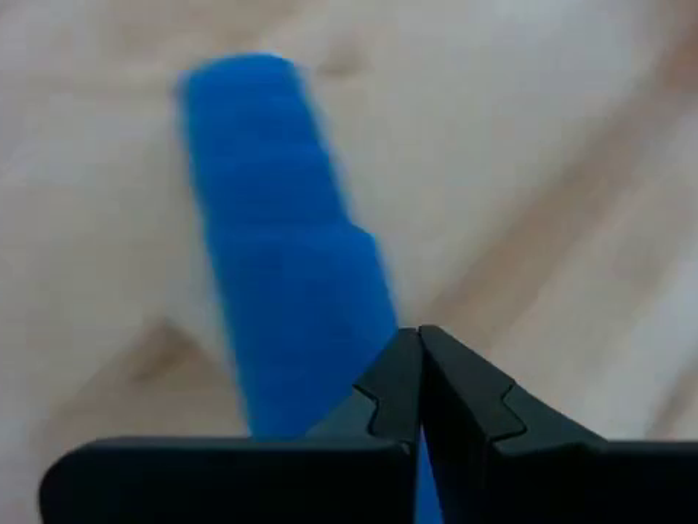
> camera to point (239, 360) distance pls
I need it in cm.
~12.4 cm
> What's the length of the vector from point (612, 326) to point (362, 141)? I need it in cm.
~12.5 cm
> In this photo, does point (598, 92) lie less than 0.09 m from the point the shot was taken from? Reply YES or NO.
NO
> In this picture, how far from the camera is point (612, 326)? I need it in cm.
~18.4 cm
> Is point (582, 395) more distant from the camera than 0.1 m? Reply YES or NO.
YES
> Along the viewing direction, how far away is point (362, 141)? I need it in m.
~0.157 m
